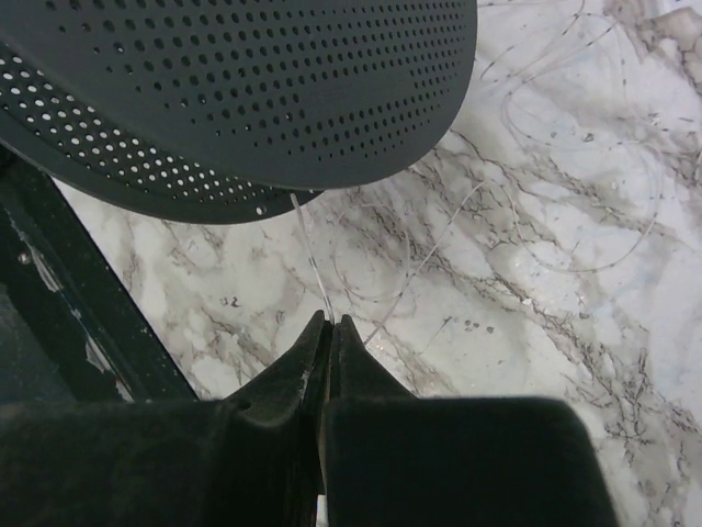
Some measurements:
> I'd like to know which is nearer the camera: the surface at 251,244 or the surface at 221,155.
the surface at 221,155
> Looking at this photo, would you say the surface at 70,80 is nearer to the camera than the surface at 368,254?
yes
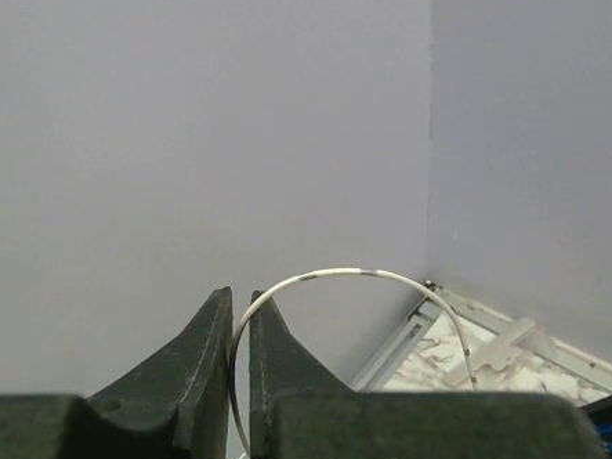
> I'd like to know which is nearer the camera: the surface at 281,367 or the surface at 238,89.
the surface at 281,367
> Looking at this photo, would you say the surface at 173,372 is nearer to the camera than the surface at 550,114?
yes
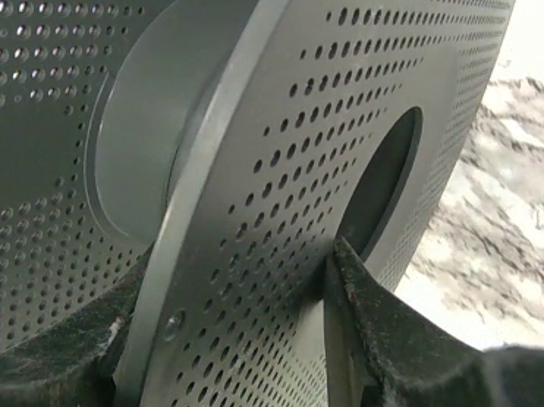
> I'd like to know which is nearer the camera: the surface at 37,251 or the surface at 317,92.
the surface at 317,92
> Looking at this photo, would you say the surface at 371,360 is nearer to the camera than the surface at 10,254?
yes
